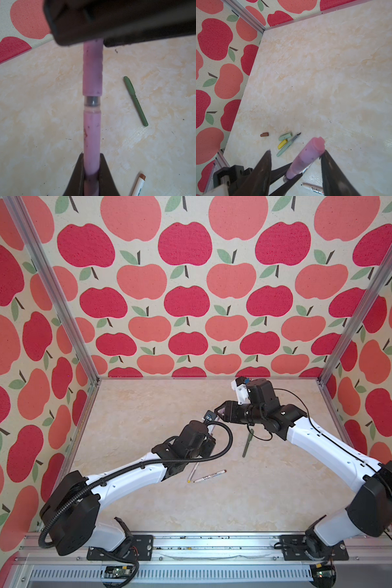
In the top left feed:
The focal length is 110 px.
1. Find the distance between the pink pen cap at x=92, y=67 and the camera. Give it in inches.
2.6 in.
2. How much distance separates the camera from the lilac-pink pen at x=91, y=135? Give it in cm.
7.0 cm.
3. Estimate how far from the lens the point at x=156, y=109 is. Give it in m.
0.290 m.
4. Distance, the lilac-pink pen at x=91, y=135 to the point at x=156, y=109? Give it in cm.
26.7 cm.
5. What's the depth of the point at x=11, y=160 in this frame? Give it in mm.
234 mm.
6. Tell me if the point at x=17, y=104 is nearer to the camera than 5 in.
No.
